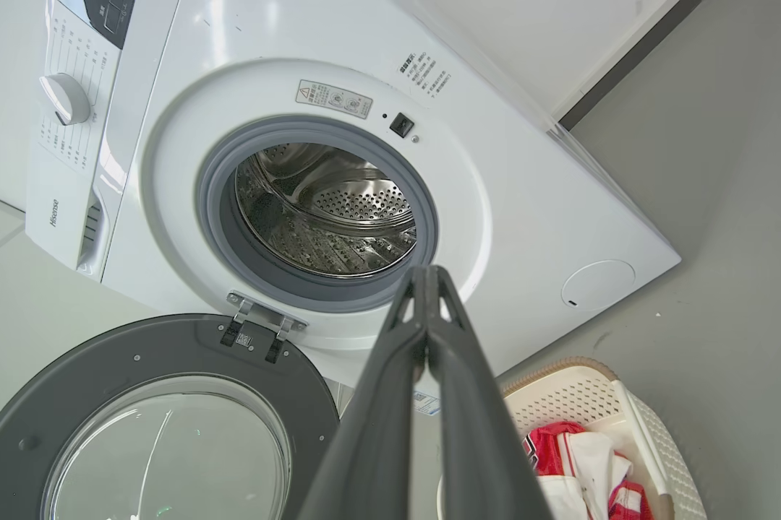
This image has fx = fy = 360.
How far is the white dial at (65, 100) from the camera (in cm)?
38.8
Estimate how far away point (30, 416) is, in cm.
42.1
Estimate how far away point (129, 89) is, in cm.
39.0
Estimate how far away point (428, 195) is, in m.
0.485
